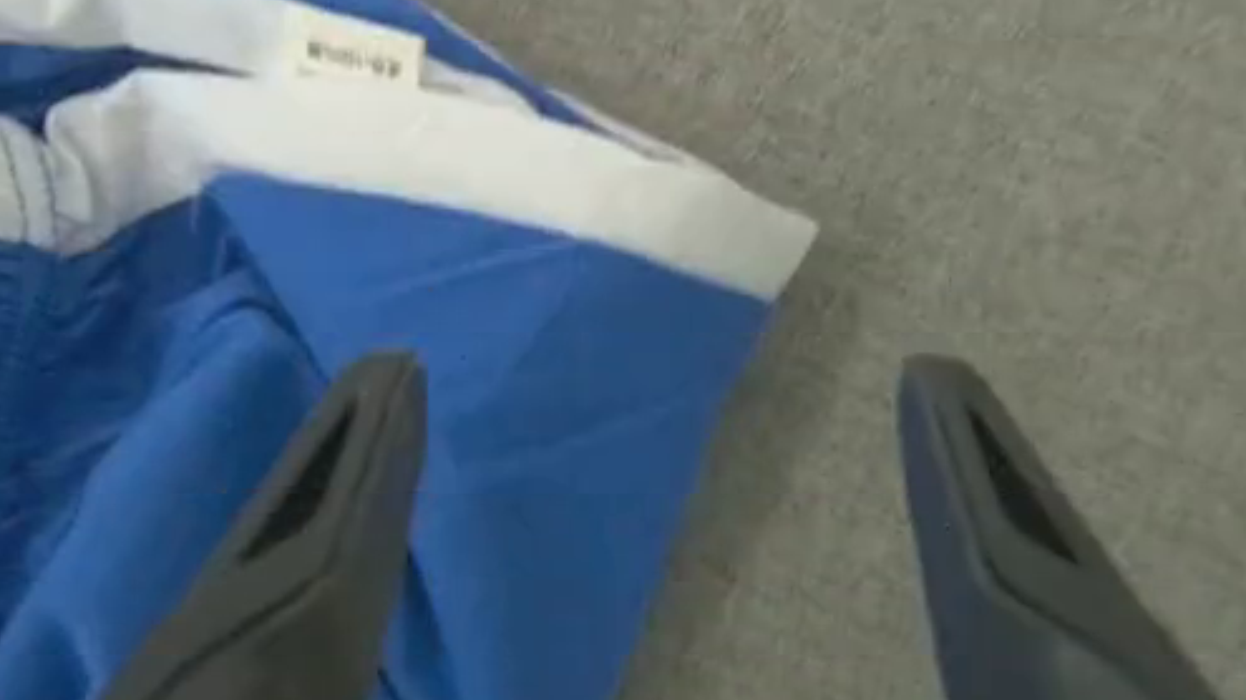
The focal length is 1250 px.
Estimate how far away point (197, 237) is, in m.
0.190
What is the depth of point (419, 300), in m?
0.168
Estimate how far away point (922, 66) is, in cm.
21.5
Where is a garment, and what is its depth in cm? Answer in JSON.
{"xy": [81, 227], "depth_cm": 18.8}
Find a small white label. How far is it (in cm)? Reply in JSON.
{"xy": [338, 46], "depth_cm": 18.8}
